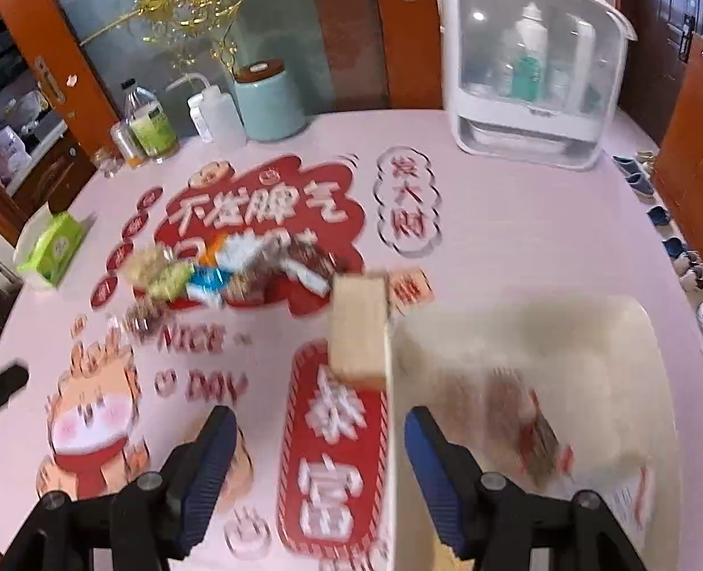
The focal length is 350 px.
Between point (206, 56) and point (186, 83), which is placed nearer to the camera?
point (206, 56)

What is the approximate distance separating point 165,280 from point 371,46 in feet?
1.753

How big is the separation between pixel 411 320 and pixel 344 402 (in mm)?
108

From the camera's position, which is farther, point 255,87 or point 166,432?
point 255,87

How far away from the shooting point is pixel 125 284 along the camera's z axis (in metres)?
0.435

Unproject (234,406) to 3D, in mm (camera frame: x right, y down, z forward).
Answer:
(-116, 119, 318)

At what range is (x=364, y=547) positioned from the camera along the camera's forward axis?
0.762ft

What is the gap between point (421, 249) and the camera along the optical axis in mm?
403

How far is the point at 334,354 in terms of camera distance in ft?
1.077

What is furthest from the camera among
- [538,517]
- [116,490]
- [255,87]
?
[255,87]

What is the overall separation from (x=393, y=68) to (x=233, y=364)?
22.44 inches

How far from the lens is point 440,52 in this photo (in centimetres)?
50.9

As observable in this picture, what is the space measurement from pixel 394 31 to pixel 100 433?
2.463ft

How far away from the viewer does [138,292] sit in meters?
0.422

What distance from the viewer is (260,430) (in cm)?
30.2

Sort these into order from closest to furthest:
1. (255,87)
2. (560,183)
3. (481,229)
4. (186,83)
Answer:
(481,229), (560,183), (255,87), (186,83)

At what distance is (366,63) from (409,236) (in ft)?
1.308

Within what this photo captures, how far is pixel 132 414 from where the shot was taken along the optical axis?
32.0 cm

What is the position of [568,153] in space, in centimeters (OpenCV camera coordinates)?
(34.8, -21.7, 45.2)

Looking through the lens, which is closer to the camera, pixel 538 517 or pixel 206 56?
pixel 538 517

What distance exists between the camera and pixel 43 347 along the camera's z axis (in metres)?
0.391

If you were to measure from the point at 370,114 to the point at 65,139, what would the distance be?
4.985ft

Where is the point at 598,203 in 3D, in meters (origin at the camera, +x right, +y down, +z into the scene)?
(0.376, -0.133, 0.423)
